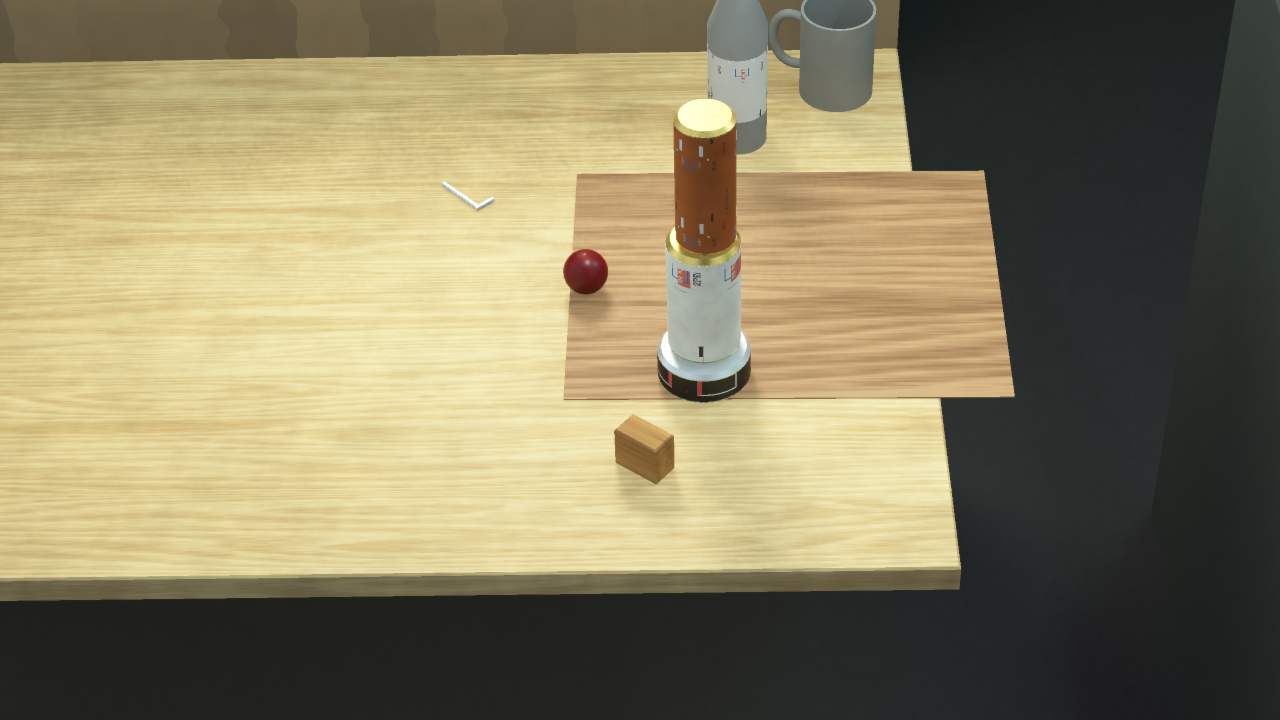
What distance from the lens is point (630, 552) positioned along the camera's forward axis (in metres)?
2.105

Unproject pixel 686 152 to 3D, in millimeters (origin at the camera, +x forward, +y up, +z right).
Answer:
(2073, 173, 39)

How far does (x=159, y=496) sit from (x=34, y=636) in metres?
0.926

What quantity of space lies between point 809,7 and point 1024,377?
3.031 ft

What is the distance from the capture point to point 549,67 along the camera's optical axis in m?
2.629

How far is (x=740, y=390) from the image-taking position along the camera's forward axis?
7.357ft

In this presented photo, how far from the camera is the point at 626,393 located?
2.250 metres

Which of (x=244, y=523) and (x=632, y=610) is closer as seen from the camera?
(x=244, y=523)

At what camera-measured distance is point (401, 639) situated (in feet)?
9.823

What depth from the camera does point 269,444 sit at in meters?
2.214

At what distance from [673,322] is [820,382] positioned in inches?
6.00

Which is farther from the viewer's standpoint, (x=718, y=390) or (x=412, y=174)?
(x=412, y=174)

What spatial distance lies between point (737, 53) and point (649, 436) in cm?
46.7

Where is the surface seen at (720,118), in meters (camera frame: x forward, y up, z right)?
(2.069, 0.201, 0.067)

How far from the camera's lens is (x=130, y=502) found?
7.100ft

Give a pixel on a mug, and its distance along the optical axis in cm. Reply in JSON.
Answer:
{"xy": [832, 52], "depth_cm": 250.9}

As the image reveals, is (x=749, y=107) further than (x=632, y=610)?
No

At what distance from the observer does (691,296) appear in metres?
2.169
